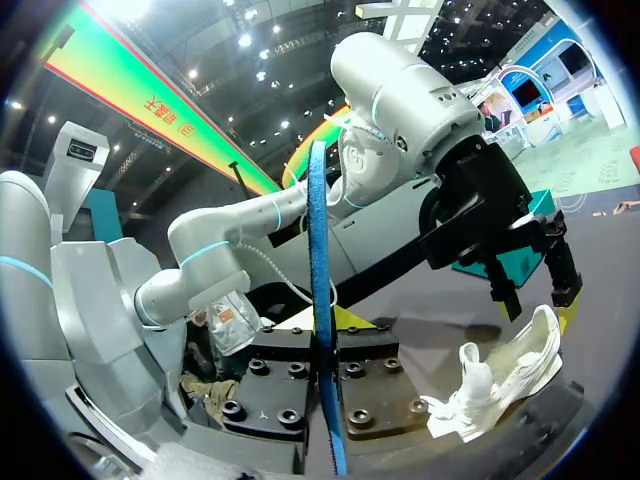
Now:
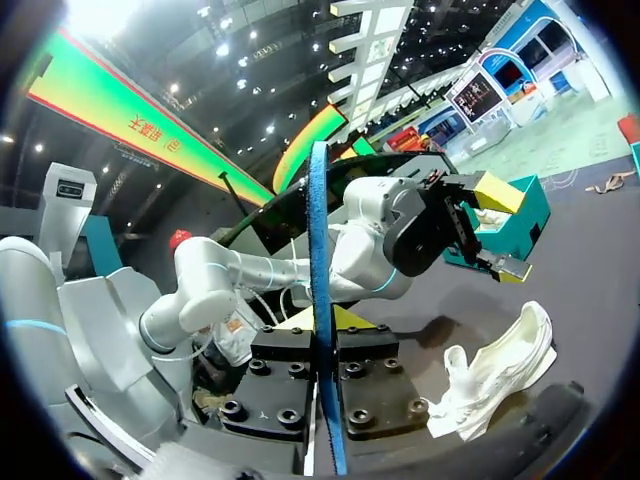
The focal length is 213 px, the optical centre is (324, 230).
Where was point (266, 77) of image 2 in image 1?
[286, 72]
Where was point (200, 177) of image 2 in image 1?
[210, 164]
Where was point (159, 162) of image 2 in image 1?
[171, 145]
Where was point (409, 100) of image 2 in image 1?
hidden
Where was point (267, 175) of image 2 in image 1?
[277, 169]
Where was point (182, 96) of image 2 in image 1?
[200, 82]
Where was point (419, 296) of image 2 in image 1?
[423, 299]
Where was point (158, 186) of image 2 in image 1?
[167, 169]
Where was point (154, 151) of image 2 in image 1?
[167, 134]
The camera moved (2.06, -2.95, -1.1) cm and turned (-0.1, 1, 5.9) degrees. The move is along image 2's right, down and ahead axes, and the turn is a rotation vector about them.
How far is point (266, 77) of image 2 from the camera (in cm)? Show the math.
Same point in image 1: (286, 72)
Lens distortion: too large to triangulate
Estimated depth: about 465.0 cm
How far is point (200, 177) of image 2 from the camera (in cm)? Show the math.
Same point in image 1: (210, 164)
Lens distortion: too large to triangulate
Estimated depth: about 583.5 cm
